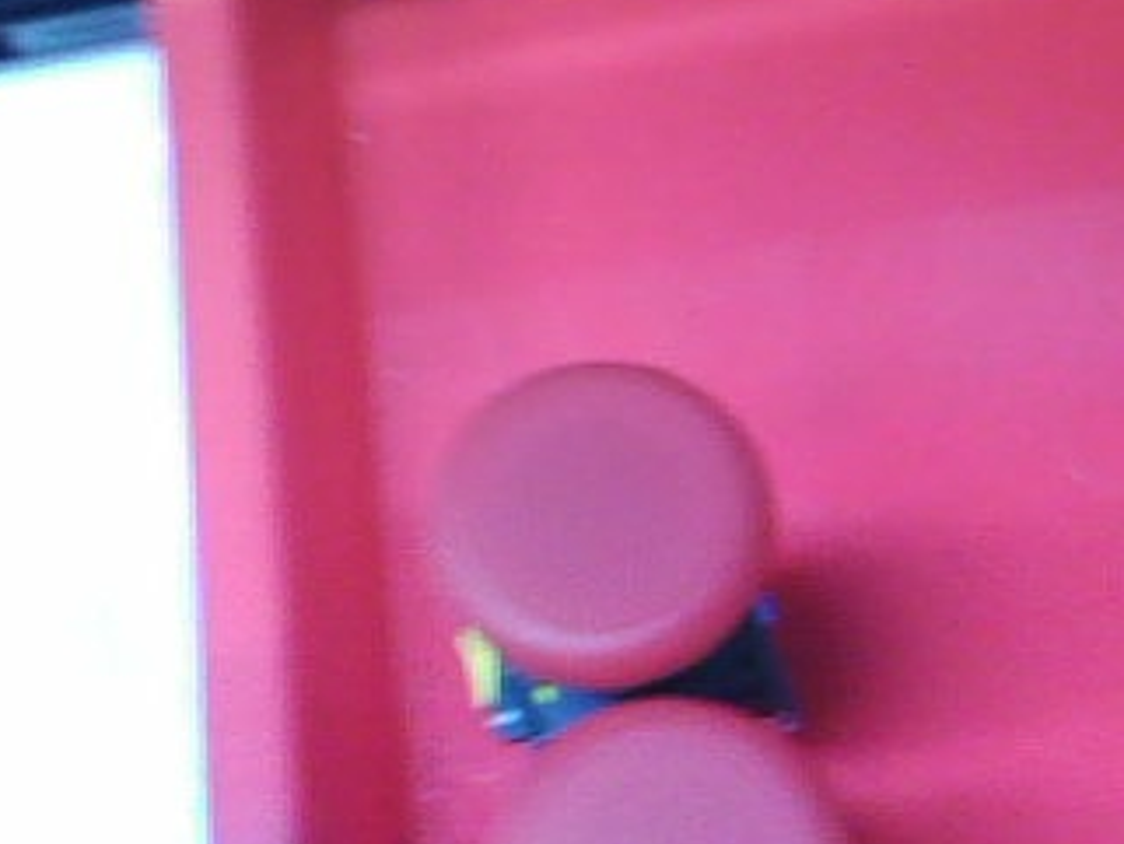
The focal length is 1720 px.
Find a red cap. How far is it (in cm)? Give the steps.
Location: (600, 516)
Opposite edges: (435, 527), (768, 527)
Apparent span = 768 − 435 = 333 px
True span ≈ 3.6 cm
Distance from the camera = focal length × true span / apparent span = 1720 × 3.6 / 333 = 18.6 cm
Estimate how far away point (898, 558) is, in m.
0.259
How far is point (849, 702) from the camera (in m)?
0.253
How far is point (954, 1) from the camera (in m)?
0.285
